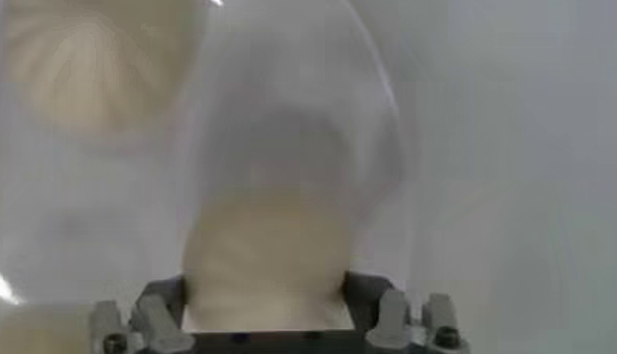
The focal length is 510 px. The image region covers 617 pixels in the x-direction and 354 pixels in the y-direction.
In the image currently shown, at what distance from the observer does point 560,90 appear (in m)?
0.304

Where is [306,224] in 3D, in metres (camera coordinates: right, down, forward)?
(-0.001, 0.022, 0.234)

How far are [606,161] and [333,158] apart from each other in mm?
171

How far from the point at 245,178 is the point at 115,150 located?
6.2cm

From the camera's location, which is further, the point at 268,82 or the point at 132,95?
the point at 268,82

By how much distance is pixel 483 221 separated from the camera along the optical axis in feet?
0.956

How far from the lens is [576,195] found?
0.309 metres

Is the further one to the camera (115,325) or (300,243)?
(300,243)

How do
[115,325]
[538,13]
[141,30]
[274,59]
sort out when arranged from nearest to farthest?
1. [115,325]
2. [141,30]
3. [274,59]
4. [538,13]

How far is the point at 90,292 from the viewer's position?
22.6 cm

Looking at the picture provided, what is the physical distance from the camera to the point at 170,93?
22.2 cm

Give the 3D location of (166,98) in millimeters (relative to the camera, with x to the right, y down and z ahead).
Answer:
(-63, -35, 220)

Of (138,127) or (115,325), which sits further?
(138,127)

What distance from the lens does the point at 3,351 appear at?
0.631 feet

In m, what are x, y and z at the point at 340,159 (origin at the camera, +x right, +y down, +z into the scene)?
(0.015, -0.008, 0.256)

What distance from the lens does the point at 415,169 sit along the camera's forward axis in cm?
27.8

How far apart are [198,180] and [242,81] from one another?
0.051 meters

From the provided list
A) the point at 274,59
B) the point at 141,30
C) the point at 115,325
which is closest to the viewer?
the point at 115,325

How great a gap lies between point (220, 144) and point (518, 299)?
18.9 cm

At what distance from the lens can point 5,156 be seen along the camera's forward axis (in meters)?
0.212

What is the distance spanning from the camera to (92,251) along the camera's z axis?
0.740ft

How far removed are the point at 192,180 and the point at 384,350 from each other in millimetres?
125

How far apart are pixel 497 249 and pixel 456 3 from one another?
136mm
